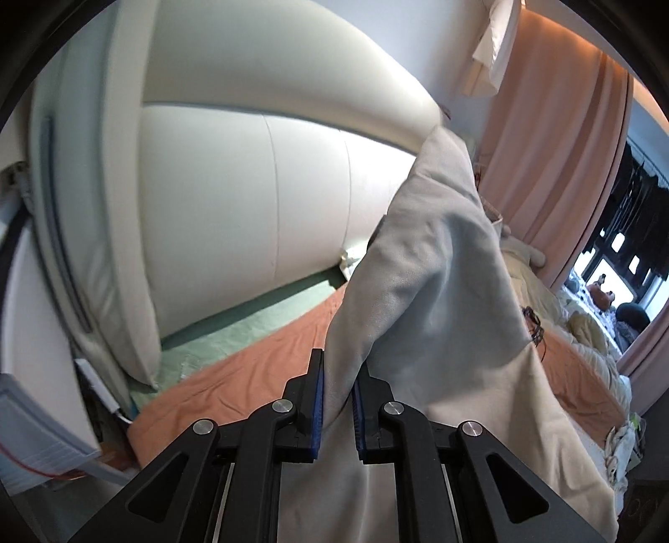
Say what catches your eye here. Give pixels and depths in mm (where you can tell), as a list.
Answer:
- grey garment (435, 301)
- bed (233, 376): 399 mm
- cream padded headboard (259, 188): 371 mm

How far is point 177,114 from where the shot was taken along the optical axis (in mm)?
231

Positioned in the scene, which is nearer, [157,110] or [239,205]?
[157,110]

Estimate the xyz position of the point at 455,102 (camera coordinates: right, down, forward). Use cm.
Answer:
(64.9, -102.6, 100.9)

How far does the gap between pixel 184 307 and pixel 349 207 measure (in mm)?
422

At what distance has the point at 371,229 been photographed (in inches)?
29.02

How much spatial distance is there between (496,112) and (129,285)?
5.979 ft

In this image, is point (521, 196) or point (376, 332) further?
point (521, 196)

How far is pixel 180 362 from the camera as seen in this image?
381mm

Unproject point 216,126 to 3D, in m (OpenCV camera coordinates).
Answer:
(-0.168, -0.232, 0.280)

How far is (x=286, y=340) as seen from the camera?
51.4 cm

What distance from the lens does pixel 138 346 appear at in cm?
26.9

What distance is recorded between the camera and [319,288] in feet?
2.284

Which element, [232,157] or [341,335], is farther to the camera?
[232,157]

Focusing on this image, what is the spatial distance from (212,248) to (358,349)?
0.332m

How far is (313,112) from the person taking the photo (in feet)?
1.337

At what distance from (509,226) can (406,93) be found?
1.171m

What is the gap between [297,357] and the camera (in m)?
0.492
